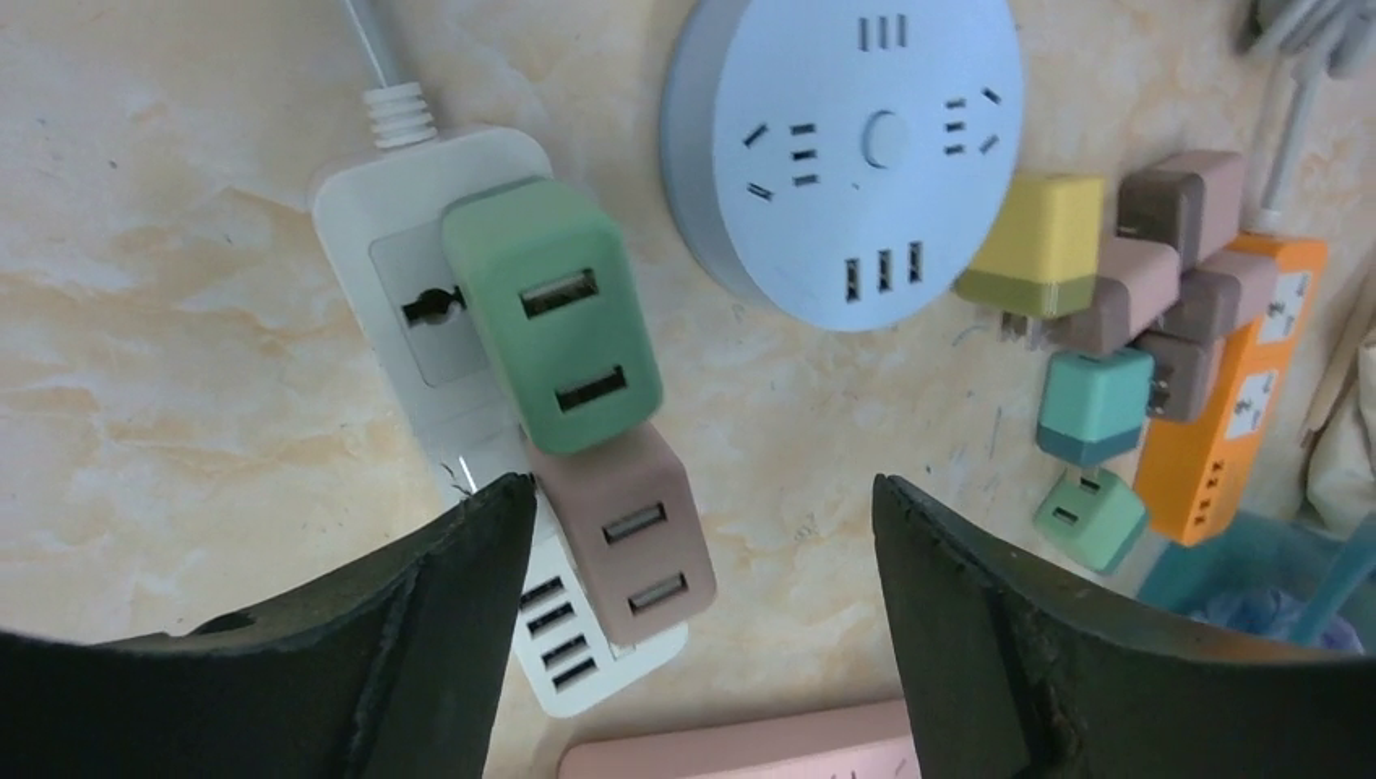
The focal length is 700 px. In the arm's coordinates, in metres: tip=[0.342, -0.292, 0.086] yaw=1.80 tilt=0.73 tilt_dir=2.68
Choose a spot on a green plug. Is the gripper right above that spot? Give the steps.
Green plug: pixel (554, 317)
Where the gripper would land: (585, 390)
Error right in the picture: about -0.031 m
Error up in the picture: about 0.041 m
Picture right, in the arm's axes = (cos(yaw), sin(yaw)) = (cos(1.80), sin(1.80)) = (-0.227, 0.974)
Picture up, in the arm's axes = (-sin(yaw), cos(yaw)) = (-0.974, -0.227)
Move = error right * picture right + error up * picture up = -0.031 * (-0.227, 0.974) + 0.041 * (-0.974, -0.227) = (-0.033, -0.040) m
Goal = tip + move = (0.342, -0.292) + (-0.033, -0.040) = (0.309, -0.332) m
Length of the move = sqrt((-0.033)^2 + (-0.040)^2) = 0.052 m
Lined up (within 0.02 m)? 0.052 >= 0.02, so no
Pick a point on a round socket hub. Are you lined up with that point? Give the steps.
Round socket hub: pixel (846, 146)
Where the gripper would land: (585, 390)
Error right in the picture: about 0.064 m
Error up in the picture: about 0.067 m
Picture right, in the arm's axes = (cos(yaw), sin(yaw)) = (cos(1.80), sin(1.80)) = (-0.227, 0.974)
Picture up, in the arm's axes = (-sin(yaw), cos(yaw)) = (-0.974, -0.227)
Move = error right * picture right + error up * picture up = 0.064 * (-0.227, 0.974) + 0.067 * (-0.974, -0.227) = (-0.080, 0.047) m
Goal = tip + move = (0.342, -0.292) + (-0.080, 0.047) = (0.262, -0.245) m
Length of the move = sqrt((-0.080)^2 + 0.047^2) = 0.093 m
Lined up (within 0.02 m)? 0.093 >= 0.02, so no
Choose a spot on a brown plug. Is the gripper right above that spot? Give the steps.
Brown plug: pixel (625, 537)
Where the gripper would land: (585, 390)
Error right in the picture: about -0.020 m (measured parallel to the ground, though from here the point appears right of the landing spot)
Error up in the picture: about -0.003 m
Picture right, in the arm's axes = (cos(yaw), sin(yaw)) = (cos(1.80), sin(1.80)) = (-0.227, 0.974)
Picture up, in the arm's axes = (-sin(yaw), cos(yaw)) = (-0.974, -0.227)
Move = error right * picture right + error up * picture up = -0.020 * (-0.227, 0.974) + (-0.003) * (-0.974, -0.227) = (0.007, -0.019) m
Goal = tip + move = (0.342, -0.292) + (0.007, -0.019) = (0.349, -0.311) m
Length of the move = sqrt(0.007^2 + (-0.019)^2) = 0.02025 m
Lined up (within 0.02 m)? 0.02025 >= 0.02, so no
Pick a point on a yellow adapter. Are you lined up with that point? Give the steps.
Yellow adapter: pixel (1031, 244)
Where the gripper would land: (585, 390)
Error right in the picture: about 0.140 m
Error up in the picture: about 0.038 m
Picture right, in the arm's axes = (cos(yaw), sin(yaw)) = (cos(1.80), sin(1.80)) = (-0.227, 0.974)
Picture up, in the arm's axes = (-sin(yaw), cos(yaw)) = (-0.974, -0.227)
Move = error right * picture right + error up * picture up = 0.140 * (-0.227, 0.974) + 0.038 * (-0.974, -0.227) = (-0.069, 0.128) m
Goal = tip + move = (0.342, -0.292) + (-0.069, 0.128) = (0.273, -0.164) m
Length of the move = sqrt((-0.069)^2 + 0.128^2) = 0.145 m
Lined up (within 0.02 m)? 0.145 >= 0.02, so no
